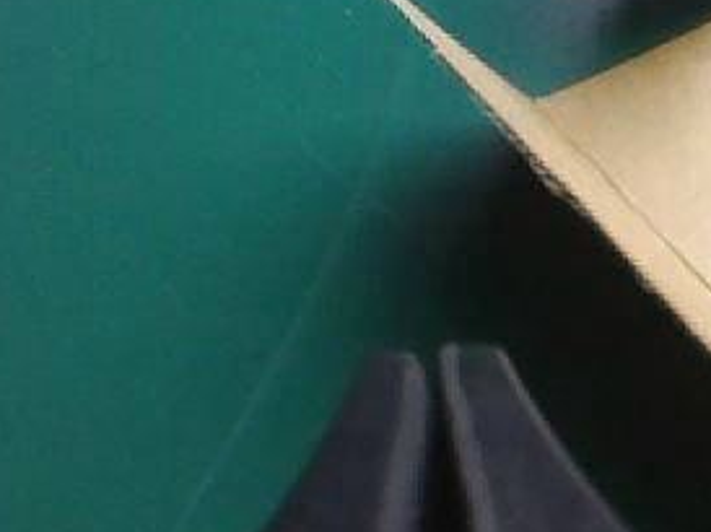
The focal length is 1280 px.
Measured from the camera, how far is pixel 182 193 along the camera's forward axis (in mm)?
413

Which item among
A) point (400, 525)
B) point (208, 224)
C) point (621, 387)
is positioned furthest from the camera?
point (208, 224)

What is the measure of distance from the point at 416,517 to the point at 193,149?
13.48 inches

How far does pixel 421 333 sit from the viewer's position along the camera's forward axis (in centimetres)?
35.7

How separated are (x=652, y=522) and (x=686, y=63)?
0.544 feet

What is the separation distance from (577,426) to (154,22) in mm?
242

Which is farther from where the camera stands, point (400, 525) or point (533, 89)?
point (533, 89)

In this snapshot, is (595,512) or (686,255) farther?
(686,255)

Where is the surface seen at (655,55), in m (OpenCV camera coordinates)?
(0.099, -0.069, 0.415)

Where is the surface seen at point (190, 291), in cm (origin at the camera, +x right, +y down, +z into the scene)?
(-4.8, 0.7, 38.3)

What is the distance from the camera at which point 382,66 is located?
1.442ft

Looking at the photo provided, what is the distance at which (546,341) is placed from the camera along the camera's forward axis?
1.139ft

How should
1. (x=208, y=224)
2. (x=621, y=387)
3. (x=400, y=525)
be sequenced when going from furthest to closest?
(x=208, y=224) > (x=621, y=387) > (x=400, y=525)

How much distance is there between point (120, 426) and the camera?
1.165 feet

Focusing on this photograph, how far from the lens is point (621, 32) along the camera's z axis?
43.0 centimetres

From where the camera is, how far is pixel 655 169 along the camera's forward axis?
38.0 cm

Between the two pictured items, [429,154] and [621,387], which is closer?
[621,387]

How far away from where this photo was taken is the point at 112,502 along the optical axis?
1.114 ft

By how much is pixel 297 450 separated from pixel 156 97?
16.3 cm

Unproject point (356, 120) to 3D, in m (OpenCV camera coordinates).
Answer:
(0.000, -0.048, 0.423)

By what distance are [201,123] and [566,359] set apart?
161 millimetres

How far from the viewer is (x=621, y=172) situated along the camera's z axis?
38.2cm

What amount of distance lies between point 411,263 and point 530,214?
0.039m
